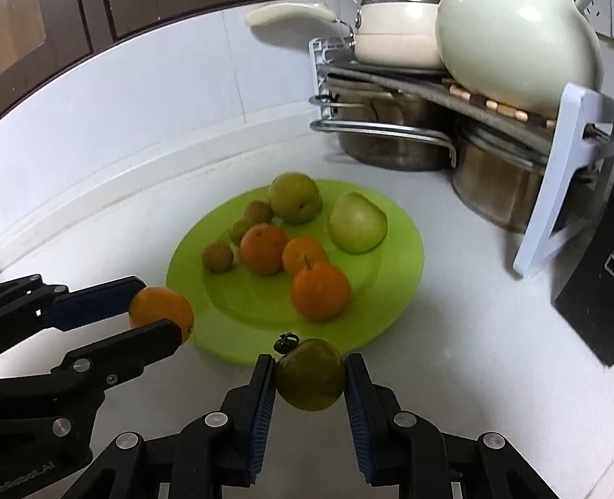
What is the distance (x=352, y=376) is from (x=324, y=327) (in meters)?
0.097

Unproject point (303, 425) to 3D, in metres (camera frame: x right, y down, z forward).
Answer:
(-0.002, 0.105, 0.160)

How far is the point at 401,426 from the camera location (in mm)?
70

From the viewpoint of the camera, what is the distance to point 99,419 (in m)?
0.166

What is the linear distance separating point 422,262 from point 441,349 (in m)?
0.068

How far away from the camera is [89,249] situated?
346 mm

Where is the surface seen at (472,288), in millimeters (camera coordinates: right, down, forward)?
(136, 29, 221)

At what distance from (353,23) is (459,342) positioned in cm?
40.4

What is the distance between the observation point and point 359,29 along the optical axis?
30.7cm

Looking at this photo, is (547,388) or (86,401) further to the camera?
(547,388)

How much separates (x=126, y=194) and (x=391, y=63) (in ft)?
1.427

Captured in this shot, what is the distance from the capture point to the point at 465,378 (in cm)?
16.6

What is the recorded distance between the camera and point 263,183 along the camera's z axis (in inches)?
15.33

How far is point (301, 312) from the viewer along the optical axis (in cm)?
20.0

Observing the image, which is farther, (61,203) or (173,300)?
(61,203)

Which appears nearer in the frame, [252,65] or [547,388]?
[547,388]

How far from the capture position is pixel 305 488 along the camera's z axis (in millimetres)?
130

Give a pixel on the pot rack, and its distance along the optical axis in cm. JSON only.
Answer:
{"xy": [546, 189], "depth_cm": 15.3}
